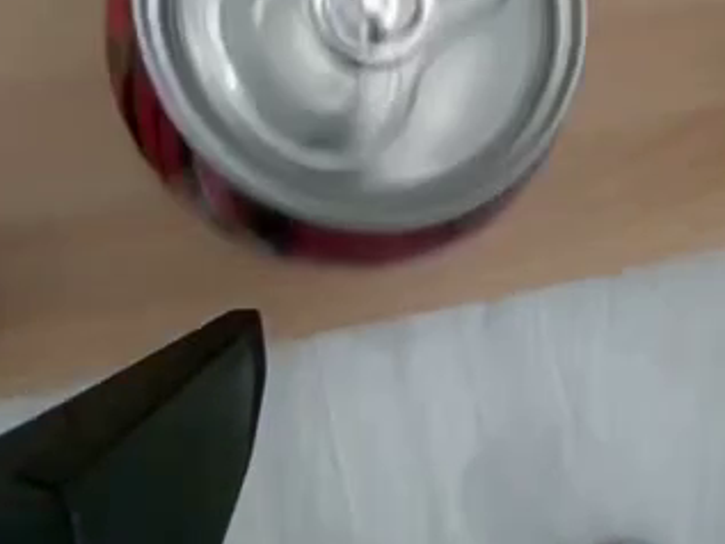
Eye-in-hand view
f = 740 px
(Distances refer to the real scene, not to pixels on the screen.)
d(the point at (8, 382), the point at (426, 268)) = 114 millimetres.
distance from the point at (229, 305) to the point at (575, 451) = 143 millimetres.
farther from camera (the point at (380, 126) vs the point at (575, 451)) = The point at (575, 451).
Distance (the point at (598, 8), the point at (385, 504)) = 179 millimetres.
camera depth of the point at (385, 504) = 262 millimetres.
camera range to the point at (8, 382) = 200 millimetres.
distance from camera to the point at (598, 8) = 218 millimetres.
